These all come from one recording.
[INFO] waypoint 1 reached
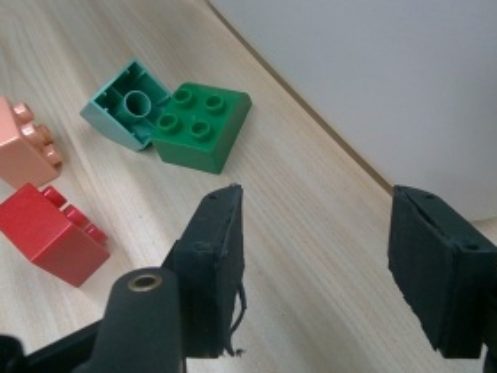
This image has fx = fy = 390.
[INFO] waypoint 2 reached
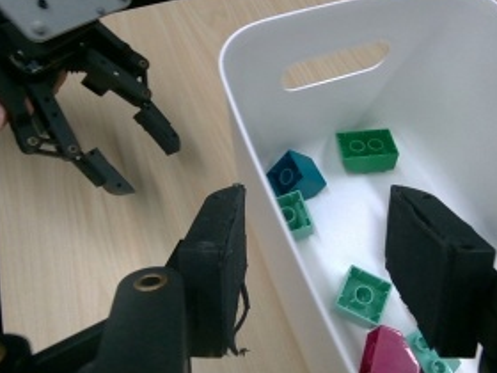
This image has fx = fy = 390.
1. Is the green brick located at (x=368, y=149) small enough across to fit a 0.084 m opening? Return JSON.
{"value": true}
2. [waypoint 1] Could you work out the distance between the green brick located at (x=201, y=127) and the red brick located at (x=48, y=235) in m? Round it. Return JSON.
{"value_m": 0.08}
